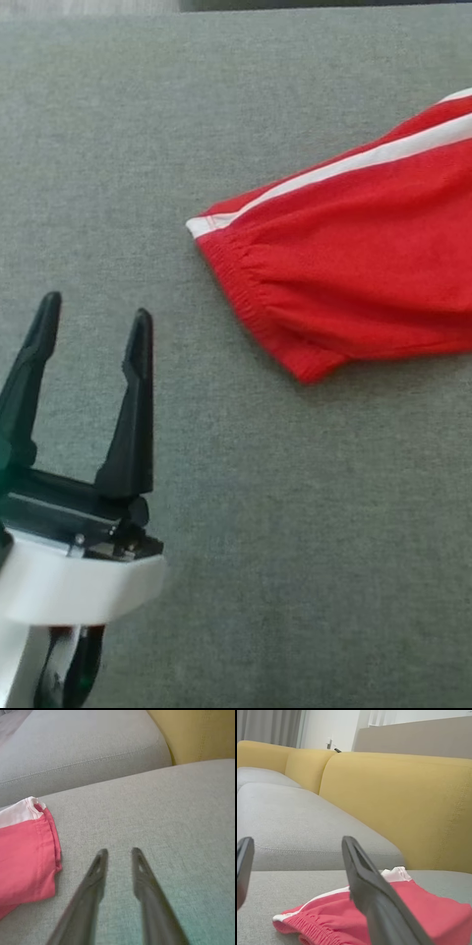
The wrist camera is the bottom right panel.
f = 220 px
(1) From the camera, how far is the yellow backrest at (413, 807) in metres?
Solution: 0.89
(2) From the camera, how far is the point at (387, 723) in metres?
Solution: 1.95
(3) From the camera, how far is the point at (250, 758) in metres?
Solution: 2.60
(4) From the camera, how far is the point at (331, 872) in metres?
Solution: 0.47
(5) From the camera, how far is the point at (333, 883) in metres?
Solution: 0.40
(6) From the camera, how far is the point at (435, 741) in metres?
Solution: 1.26
